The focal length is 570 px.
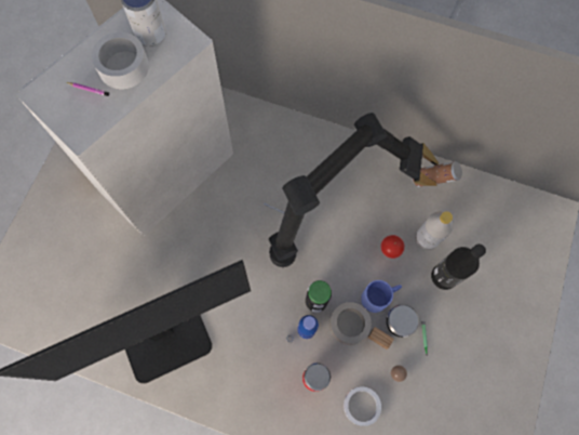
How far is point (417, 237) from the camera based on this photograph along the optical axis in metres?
1.636

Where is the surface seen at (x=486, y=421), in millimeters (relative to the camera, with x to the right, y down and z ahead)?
(511, 528, 1513)

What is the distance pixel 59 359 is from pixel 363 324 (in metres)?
0.776

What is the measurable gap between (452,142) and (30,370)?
1.249m

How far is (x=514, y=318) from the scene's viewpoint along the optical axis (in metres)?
1.594

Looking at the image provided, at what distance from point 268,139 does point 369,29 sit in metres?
0.525

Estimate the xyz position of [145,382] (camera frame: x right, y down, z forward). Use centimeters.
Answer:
(-38.2, 43.4, 151.6)

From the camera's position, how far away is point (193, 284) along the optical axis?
1.141m

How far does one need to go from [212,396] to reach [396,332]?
1.699 ft

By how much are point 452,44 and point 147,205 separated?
855 millimetres

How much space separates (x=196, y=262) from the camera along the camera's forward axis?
5.334 feet

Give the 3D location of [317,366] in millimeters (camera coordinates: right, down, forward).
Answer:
(67, 367, 1428)

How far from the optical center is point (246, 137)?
174.6 centimetres

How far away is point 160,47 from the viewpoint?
3.855 ft

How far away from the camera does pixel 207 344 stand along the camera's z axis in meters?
1.548

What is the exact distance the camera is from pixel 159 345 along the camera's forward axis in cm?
154.5

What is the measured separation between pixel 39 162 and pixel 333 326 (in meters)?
1.627

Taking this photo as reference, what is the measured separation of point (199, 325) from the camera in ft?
5.129
